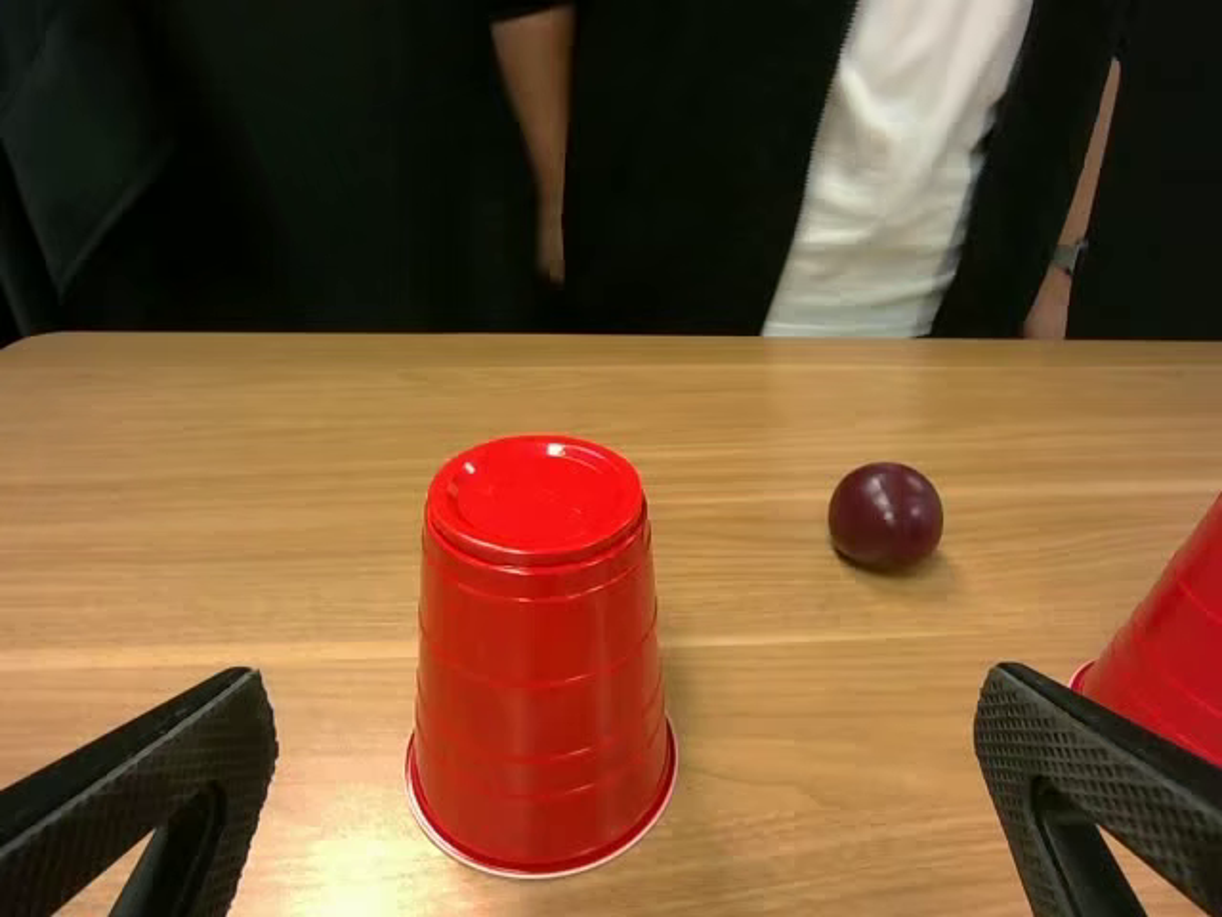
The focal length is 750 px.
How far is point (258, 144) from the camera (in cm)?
59.6
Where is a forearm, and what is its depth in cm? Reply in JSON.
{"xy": [531, 42], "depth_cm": 57.6}
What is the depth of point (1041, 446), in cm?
48.2
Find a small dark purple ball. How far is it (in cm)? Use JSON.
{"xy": [884, 511], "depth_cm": 34.4}
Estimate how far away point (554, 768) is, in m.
0.21
